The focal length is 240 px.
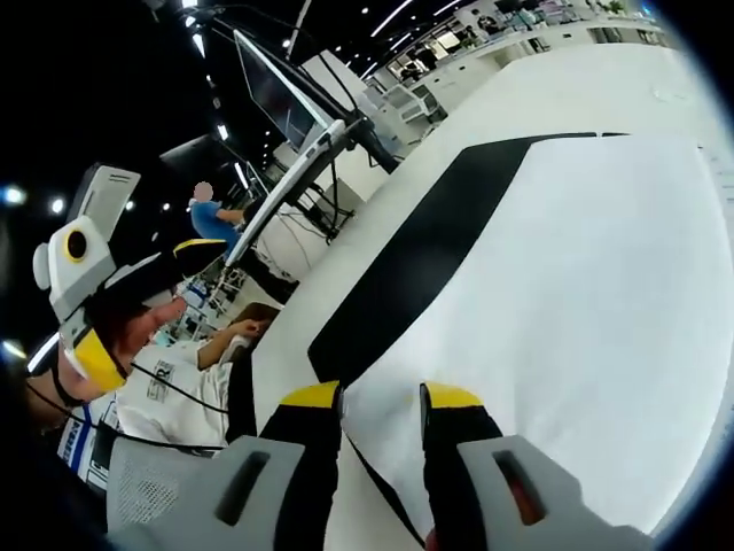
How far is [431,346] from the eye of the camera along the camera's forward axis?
0.450 ft

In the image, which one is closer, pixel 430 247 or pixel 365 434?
pixel 365 434

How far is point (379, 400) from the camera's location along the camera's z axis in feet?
0.453

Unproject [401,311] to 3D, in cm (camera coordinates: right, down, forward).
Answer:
(1.9, 2.3, 17.7)

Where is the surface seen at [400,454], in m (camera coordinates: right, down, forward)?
(0.013, 0.090, 0.103)

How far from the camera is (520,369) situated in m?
0.090

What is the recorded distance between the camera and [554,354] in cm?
8.2

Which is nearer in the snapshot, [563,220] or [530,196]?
[563,220]

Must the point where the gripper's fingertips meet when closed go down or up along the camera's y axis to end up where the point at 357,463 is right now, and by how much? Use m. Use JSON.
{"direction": "down", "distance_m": 0.050}

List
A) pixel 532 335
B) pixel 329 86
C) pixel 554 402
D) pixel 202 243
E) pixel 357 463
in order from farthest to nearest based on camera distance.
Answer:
1. pixel 329 86
2. pixel 202 243
3. pixel 357 463
4. pixel 532 335
5. pixel 554 402

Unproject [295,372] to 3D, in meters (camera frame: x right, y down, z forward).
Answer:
(-0.084, 0.095, 0.231)

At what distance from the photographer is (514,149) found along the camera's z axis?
195 millimetres

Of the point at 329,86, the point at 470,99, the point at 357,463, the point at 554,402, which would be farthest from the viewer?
the point at 329,86

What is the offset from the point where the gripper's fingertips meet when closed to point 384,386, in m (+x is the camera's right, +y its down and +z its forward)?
(0.001, 0.004, 0.017)

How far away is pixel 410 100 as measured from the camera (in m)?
2.324

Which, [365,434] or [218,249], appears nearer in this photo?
[365,434]

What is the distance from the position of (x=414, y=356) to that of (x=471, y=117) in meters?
0.419

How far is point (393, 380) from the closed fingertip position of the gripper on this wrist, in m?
0.016

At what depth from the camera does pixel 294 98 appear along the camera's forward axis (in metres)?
0.254

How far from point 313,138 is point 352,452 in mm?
425

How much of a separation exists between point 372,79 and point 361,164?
3899mm

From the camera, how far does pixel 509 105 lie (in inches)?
10.65

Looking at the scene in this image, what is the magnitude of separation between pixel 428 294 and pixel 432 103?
3.092m

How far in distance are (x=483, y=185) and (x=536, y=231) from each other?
0.299ft

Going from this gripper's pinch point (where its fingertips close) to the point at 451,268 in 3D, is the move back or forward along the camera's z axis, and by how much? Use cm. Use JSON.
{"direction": "forward", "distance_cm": 4.2}

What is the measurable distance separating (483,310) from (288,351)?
230 mm

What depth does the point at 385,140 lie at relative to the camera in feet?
11.105
